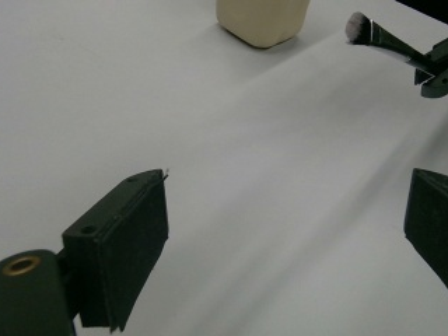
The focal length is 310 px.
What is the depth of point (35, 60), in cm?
26.4
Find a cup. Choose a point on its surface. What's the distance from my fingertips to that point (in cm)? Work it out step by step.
Where the fingertips would meet: pixel (280, 188), depth ≈ 11.4 cm
Cup: pixel (259, 18), depth ≈ 29.7 cm
Forward = object depth - fingertip depth = 29.7 - 11.4 = 18.3 cm
Right of the fingertips ≈ -0.5 cm
Down from the fingertips ≈ -15.4 cm
Distance = √(forward² + right² + down²) = √(18.3² + (-0.5)² + (-15.4)²) = 23.9 cm
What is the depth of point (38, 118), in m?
0.23
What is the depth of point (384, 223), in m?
0.22
